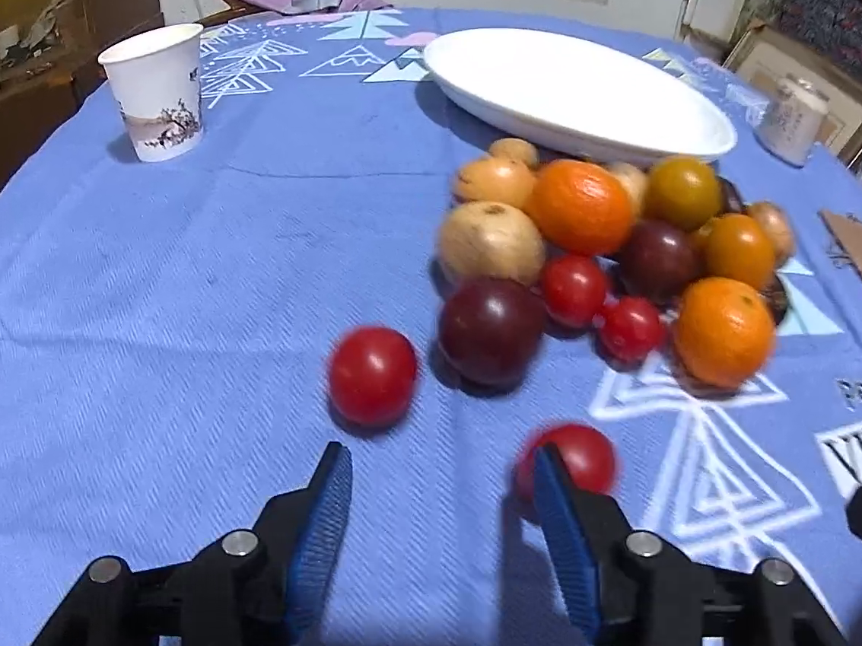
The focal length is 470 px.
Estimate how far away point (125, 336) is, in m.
0.168
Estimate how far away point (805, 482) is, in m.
0.147
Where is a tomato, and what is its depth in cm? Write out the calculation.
Location: (373, 364)
Edge pixels: (372, 326), (372, 428)
Span in the image = 428 − 326 = 102 px
Actual span ≈ 3.2 cm
Distance from the camera = focal length × actual span ÷ span in the image = 470 × 3.2 ÷ 102 = 14.7 cm
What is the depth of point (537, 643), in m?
0.114
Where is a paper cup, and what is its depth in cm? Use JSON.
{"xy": [153, 69], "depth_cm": 20.9}
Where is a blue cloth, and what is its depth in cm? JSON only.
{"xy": [111, 375], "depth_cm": 15.6}
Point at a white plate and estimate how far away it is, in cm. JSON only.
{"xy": [563, 93], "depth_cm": 35.4}
